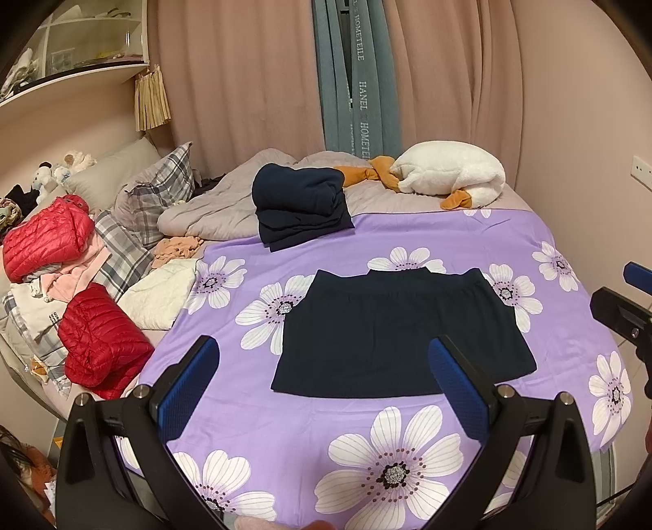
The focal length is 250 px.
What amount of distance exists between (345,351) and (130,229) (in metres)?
0.966

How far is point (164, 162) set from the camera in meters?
1.037

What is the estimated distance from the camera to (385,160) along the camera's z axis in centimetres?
105.8

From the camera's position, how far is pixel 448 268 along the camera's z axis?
668 millimetres

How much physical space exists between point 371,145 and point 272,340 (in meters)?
1.281

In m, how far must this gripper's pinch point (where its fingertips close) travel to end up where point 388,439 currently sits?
0.347

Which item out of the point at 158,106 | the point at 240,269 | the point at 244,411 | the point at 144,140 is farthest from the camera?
the point at 144,140

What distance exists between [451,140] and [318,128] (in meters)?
0.808

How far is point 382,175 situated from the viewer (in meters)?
1.017

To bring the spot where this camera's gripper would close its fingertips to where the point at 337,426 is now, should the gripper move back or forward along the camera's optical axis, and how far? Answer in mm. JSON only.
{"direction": "forward", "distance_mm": 244}

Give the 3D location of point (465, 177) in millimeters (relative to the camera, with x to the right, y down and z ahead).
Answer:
(511, -326, 777)

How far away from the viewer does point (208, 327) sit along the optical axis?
1.914 ft

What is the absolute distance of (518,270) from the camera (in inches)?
24.04

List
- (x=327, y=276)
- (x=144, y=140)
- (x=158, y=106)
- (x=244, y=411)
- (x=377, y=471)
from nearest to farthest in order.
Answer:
(x=377, y=471) → (x=244, y=411) → (x=327, y=276) → (x=158, y=106) → (x=144, y=140)

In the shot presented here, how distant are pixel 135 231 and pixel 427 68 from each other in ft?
5.517

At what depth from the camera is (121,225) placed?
2.507 ft

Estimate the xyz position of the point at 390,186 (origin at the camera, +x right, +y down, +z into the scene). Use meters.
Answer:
(0.257, -0.323, 0.958)

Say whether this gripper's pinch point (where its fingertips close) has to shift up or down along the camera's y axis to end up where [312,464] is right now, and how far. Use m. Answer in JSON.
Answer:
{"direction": "down", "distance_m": 0.290}

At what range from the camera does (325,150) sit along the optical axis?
139.8 cm

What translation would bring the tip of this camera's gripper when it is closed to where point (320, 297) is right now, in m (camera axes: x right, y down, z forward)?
(-0.013, 0.037, 0.465)

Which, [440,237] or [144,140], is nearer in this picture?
[440,237]

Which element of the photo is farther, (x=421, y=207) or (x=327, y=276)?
(x=421, y=207)

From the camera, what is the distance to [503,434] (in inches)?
1.82

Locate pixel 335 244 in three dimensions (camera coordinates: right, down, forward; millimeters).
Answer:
(28, -74, 808)

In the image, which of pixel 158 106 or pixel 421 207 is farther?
pixel 158 106

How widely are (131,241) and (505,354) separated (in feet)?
4.092

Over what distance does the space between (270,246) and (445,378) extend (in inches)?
30.63
